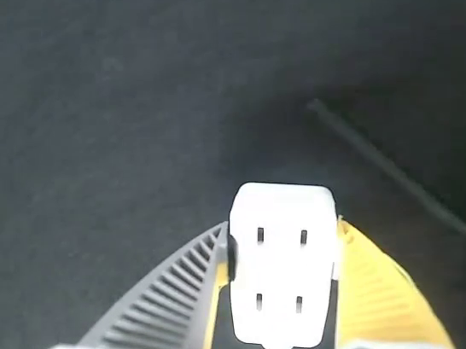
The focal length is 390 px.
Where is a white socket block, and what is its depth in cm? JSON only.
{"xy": [283, 224], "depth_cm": 10.7}
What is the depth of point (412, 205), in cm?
12.3
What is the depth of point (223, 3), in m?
0.110
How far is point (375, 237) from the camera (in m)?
0.127
